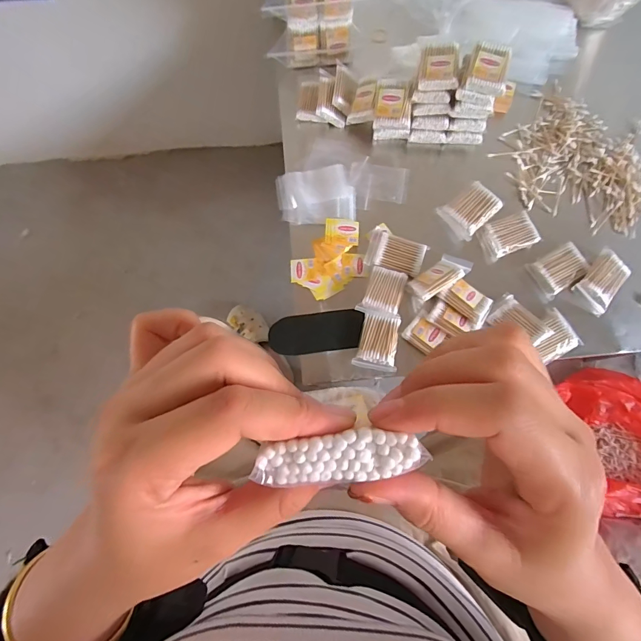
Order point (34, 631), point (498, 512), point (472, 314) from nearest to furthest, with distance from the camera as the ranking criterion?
1. point (498, 512)
2. point (34, 631)
3. point (472, 314)

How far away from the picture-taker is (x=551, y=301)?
1.942ft

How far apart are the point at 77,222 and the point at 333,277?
3.047 ft

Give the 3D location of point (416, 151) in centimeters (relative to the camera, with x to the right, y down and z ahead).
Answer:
(16.9, -29.8, 67.5)

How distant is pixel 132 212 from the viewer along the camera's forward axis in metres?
1.14

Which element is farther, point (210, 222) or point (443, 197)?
point (210, 222)

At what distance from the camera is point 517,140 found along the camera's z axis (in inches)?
25.37

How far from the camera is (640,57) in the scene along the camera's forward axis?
2.855 ft

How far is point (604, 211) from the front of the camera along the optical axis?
0.62m

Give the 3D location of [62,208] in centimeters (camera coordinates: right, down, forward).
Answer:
(-76.4, -33.1, 113.1)

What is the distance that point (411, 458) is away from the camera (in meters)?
0.14

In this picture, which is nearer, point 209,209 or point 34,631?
point 34,631

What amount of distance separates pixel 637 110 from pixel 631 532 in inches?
37.37

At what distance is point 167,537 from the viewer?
0.466 feet

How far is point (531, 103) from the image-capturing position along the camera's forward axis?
26.47 inches

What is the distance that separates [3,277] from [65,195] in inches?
12.49

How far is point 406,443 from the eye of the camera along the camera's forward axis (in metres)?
0.14

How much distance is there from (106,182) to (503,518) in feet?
4.29

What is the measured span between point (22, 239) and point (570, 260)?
1380 millimetres

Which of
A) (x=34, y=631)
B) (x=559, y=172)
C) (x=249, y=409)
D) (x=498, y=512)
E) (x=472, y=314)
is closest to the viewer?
(x=249, y=409)

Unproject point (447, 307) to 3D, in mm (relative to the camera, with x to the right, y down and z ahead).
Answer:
(191, -20, 575)

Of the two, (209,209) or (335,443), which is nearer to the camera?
(335,443)

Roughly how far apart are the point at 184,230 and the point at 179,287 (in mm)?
173
